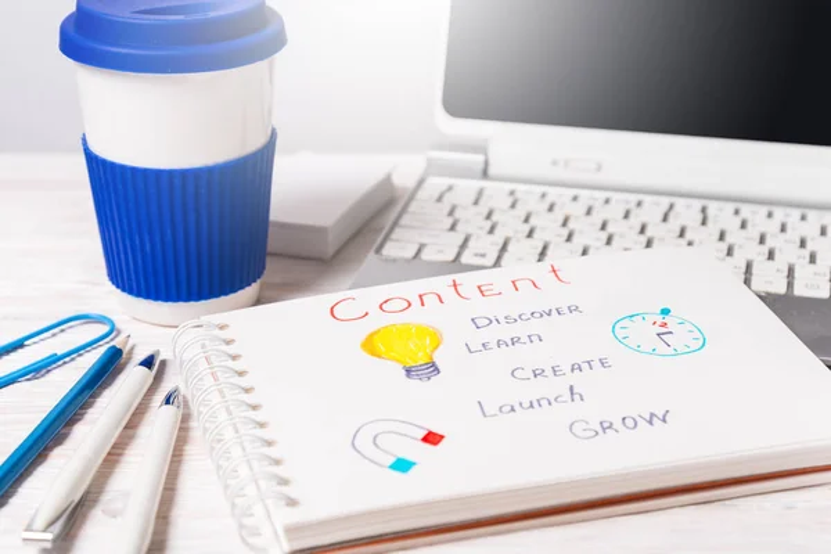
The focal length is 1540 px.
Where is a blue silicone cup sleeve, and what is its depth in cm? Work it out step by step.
Position in the image: (183, 225)
Edges: (99, 230), (267, 220)
Span in pixels = √((267 - 99)² + (230 - 220)²) = 168 px
Actual span ≈ 7.0 cm
Distance = focal length · actual span / span in pixels = 1540 · 7.0 / 168 = 64.2 cm
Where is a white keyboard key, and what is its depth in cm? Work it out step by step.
Position in the image: (428, 236)
Edges: (392, 233), (464, 238)
Span in pixels = √((464 - 392)² + (238 - 233)²) = 72 px
Actual span ≈ 3.4 cm
Distance = focal length · actual span / span in pixels = 1540 · 3.4 / 72 = 72.7 cm
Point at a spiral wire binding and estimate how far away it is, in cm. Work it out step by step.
Position in the image: (231, 428)
Edges: (195, 320), (273, 544)
Span in pixels = √((273 - 195)² + (544 - 320)²) = 237 px
Actual span ≈ 8.5 cm
Distance = focal length · actual span / span in pixels = 1540 · 8.5 / 237 = 55.2 cm
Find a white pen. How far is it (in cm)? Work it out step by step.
Position in the image: (90, 456)
Edges: (35, 540), (157, 351)
Span in pixels = √((157 - 35)² + (540 - 351)²) = 225 px
Actual span ≈ 8.1 cm
Distance = focal length · actual span / span in pixels = 1540 · 8.1 / 225 = 55.4 cm
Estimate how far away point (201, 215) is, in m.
0.636
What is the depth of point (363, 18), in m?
0.891
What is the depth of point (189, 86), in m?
0.601
